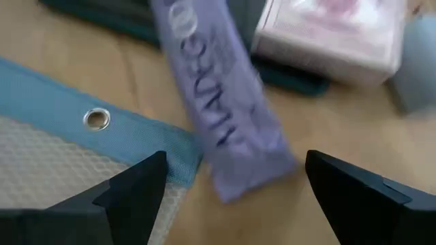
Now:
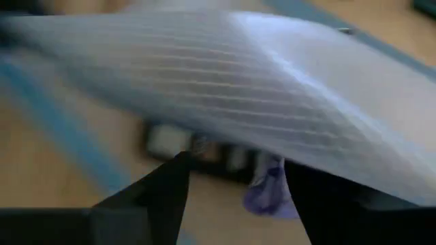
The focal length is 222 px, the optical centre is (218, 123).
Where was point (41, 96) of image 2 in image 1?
out of view
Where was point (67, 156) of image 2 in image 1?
out of view
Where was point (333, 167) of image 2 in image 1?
moved
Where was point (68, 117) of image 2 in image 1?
out of view
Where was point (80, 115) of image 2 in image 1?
out of view
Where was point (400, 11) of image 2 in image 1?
out of view
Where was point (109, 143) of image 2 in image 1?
out of view
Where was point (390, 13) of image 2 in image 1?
out of view
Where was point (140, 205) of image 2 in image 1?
on the gripper
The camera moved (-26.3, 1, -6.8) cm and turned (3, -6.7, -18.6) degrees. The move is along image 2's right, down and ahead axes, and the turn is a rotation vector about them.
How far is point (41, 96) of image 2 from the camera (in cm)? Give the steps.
Match in image 1: out of view, so can't triangulate
Depth ≈ 18.5 cm
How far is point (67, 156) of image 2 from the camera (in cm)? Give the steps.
Match in image 1: out of view, so can't triangulate
Depth ≈ 16.8 cm
